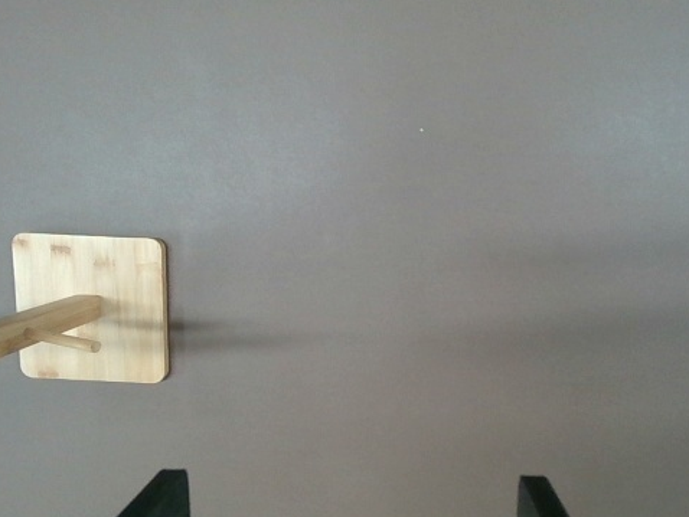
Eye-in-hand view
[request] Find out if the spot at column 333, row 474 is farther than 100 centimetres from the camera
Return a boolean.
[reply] false
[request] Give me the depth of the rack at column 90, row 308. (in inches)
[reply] 23.6 inches
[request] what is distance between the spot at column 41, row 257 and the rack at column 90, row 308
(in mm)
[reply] 84 millimetres
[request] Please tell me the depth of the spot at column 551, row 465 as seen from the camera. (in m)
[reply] 0.608 metres
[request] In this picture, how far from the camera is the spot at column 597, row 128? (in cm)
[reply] 57.1 centimetres
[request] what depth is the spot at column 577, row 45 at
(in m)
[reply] 0.565 metres
